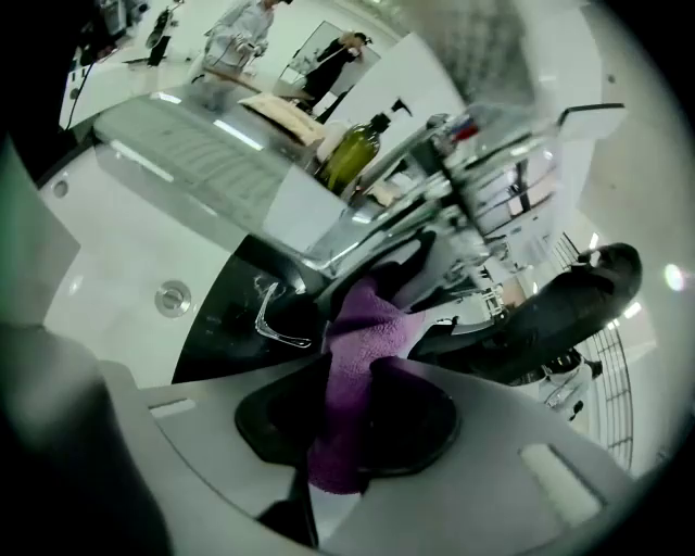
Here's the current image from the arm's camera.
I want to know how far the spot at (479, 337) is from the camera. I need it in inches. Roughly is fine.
roughly 17 inches
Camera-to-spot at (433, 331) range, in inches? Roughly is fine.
roughly 24 inches
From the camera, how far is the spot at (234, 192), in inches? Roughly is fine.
roughly 7 inches
